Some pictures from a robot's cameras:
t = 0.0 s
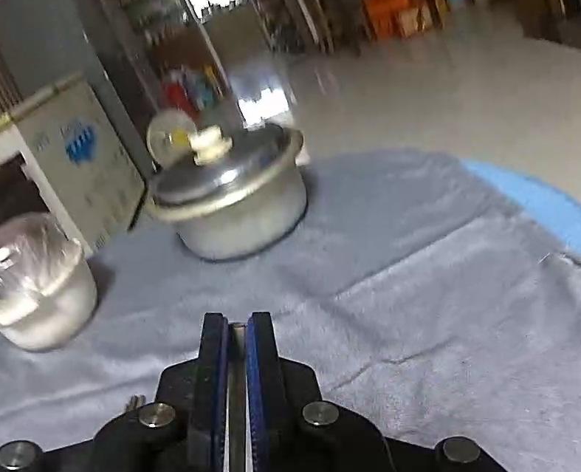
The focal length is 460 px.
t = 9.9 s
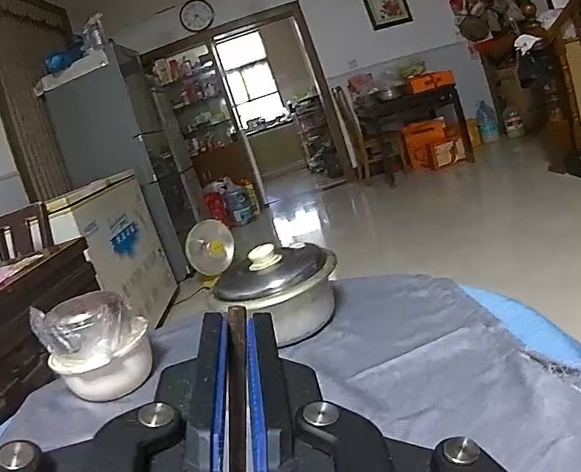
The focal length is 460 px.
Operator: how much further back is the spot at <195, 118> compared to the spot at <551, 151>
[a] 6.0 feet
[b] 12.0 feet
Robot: a
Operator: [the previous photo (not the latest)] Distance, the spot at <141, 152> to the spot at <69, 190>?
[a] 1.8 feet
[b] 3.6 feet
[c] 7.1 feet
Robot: b
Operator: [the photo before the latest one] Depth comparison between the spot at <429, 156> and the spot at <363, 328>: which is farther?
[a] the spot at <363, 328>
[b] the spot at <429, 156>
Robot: b
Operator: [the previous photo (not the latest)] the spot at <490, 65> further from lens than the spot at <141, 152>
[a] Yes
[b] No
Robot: b
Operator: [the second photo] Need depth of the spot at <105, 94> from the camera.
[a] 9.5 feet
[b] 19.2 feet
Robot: a
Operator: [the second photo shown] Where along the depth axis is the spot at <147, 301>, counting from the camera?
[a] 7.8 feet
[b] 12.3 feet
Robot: a
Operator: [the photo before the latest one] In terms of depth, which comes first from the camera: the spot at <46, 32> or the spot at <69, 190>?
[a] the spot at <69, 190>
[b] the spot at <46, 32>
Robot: a
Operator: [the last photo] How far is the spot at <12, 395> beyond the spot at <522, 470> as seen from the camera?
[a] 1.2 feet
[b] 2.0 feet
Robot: a
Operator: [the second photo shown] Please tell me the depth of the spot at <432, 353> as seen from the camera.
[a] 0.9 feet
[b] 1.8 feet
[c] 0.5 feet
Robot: b
